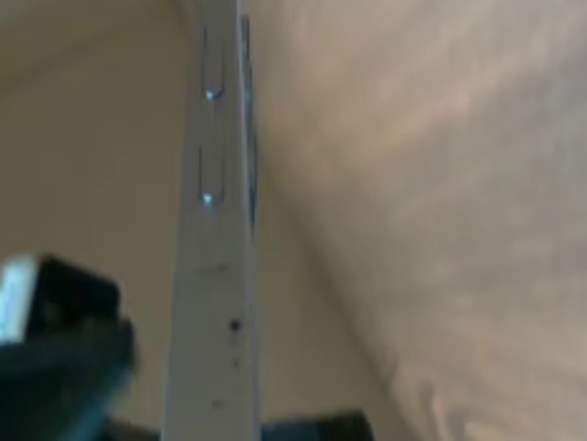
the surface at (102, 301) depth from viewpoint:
31.6 centimetres
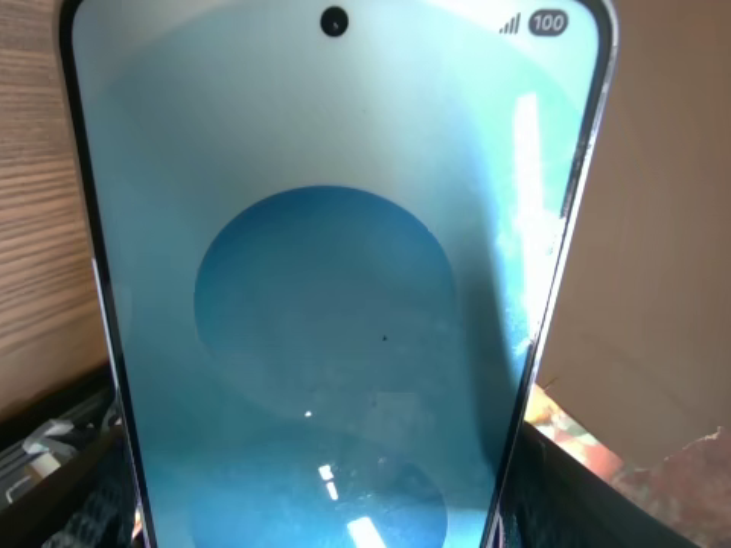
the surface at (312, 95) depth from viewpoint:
6.8 centimetres
